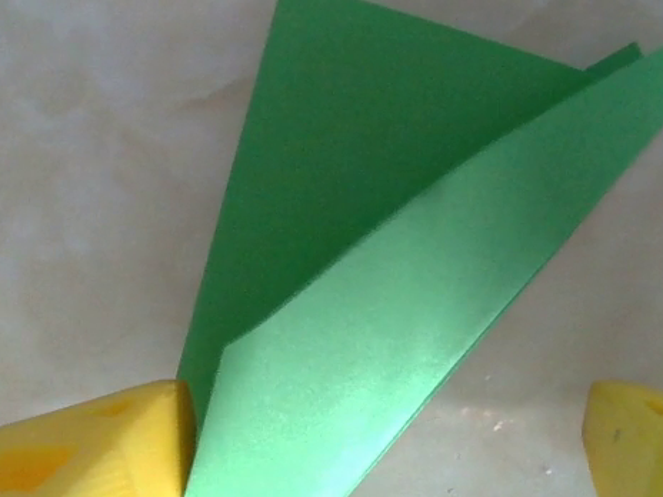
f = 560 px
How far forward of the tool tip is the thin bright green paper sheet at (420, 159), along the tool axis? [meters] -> Around 0.027 metres to go.
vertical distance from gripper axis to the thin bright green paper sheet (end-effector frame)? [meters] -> That's 0.034 metres up, gripper frame.
